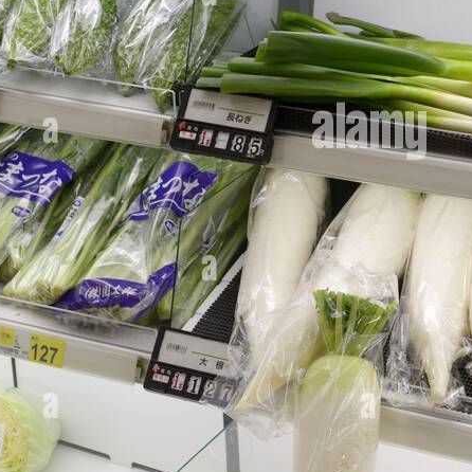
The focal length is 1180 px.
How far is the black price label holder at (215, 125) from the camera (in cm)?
215.2
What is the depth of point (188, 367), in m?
2.166
